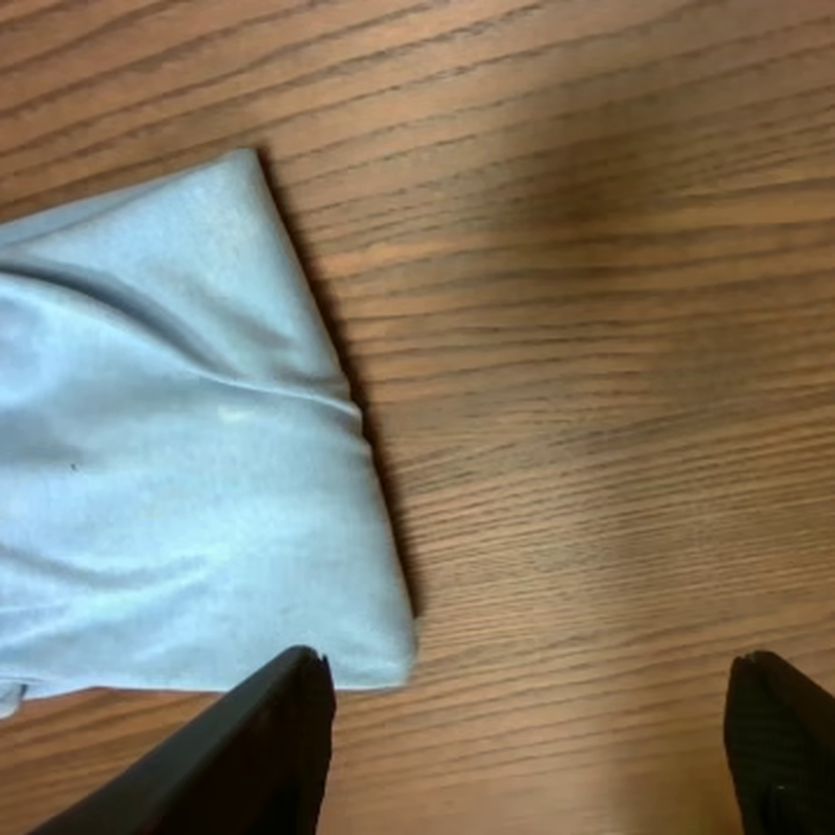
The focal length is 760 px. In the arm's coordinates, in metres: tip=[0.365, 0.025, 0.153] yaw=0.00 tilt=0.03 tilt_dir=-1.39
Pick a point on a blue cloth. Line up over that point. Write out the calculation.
Blue cloth: at (86, 502)
Where the gripper would land: (527, 303)
Gap right in the image ≈ -0.144 m
Gap up in the image ≈ -0.061 m
Image right, in the arm's axes = (cos(yaw), sin(yaw)) = (cos(0.00), sin(0.00)) = (1.000, 0.000)
Image up, in the arm's axes = (-sin(yaw), cos(yaw)) = (0.000, 1.000)
Move = gap right * image right + gap up * image up = -0.144 * (1.000, 0.000) + (-0.061) * (0.000, 1.000) = (-0.144, -0.061) m
New position = tip + move = (0.365, 0.025) + (-0.144, -0.061) = (0.221, -0.036) m
Length of the move = sqrt((-0.144)^2 + (-0.061)^2) = 0.156 m
Lined up to begin with (within 0.02 m)? 0.156 >= 0.02, so no
